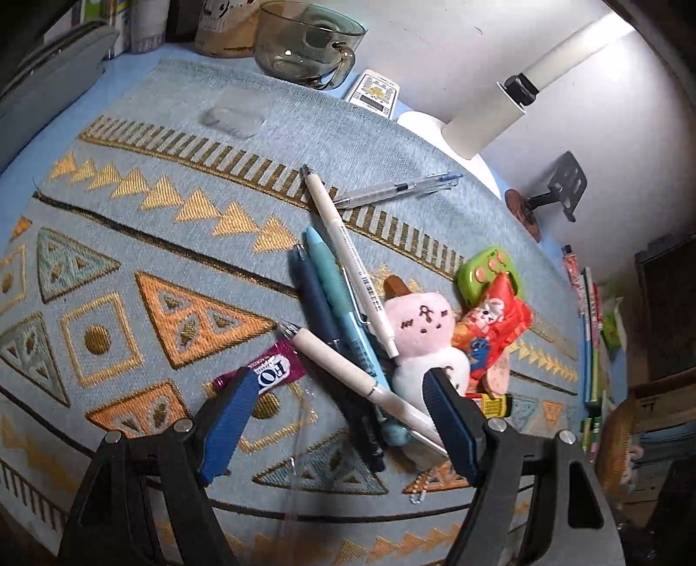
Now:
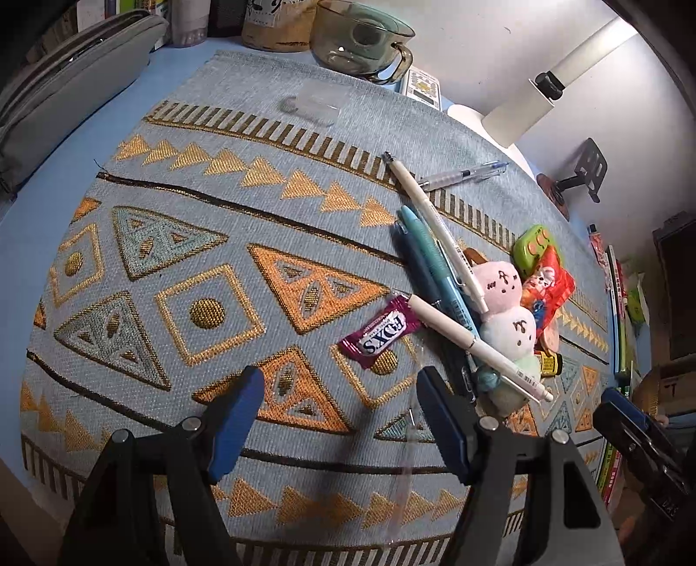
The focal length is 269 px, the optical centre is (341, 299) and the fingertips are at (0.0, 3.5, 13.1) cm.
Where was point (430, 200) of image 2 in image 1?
[347, 219]
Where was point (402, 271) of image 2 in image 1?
[296, 304]
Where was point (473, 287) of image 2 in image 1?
[379, 326]
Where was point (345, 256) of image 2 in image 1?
[229, 286]
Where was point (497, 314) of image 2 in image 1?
[415, 357]
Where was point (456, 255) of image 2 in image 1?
[361, 287]
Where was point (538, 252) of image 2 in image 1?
[488, 279]
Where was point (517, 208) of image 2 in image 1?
[470, 227]
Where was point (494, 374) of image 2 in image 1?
[403, 428]
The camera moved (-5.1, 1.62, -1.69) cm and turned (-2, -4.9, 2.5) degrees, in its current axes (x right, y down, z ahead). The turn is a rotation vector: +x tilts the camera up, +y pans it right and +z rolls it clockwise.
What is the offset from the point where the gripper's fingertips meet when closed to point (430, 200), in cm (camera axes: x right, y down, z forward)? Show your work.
Same point in image 1: (347, 219)
Lens distortion: too large to triangulate
Estimated depth ≈ 19.4 cm
Right of the camera ≈ 7.1 cm
Down from the camera ≈ -7.9 cm
Offset = (right, down, depth) - fingertips = (7.1, -7.9, 19.4) - (0.0, 3.5, 13.1) = (7.1, -11.4, 6.3) cm
Between the fingers? no
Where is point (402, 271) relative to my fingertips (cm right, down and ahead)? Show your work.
Same point in image 1: (296, 304)
Lens distortion: small
Corrected for the turn = (296, 304) rotated by (2, 4.9, -2.5) degrees = (319, 296)
Parallax in x = 319 - 402 = -83 px
Pixels from centre = 319 - 341 = -22 px
Depth = (focal length * move right - pixels from centre * move ahead) / parallax = (269 * (-5.1) - (-22) * (-1.69)) / (-83) = (-1371.9 - 37.18) / (-83) = -1409.08 / (-83) = 17.0 cm
Right of the camera = (x - centre x) * depth / focal length = (402 - 341) * 17.0 / 269 = 3.9 cm
Down from the camera = (y - centre y) * depth / focal length = (271 - 299) * 17.0 / 269 = -1.8 cm
Offset = (right, down, depth) - fingertips = (3.9, -1.8, 17.0) - (0.0, 3.5, 13.1) = (3.9, -5.3, 3.9) cm
Between the fingers? no
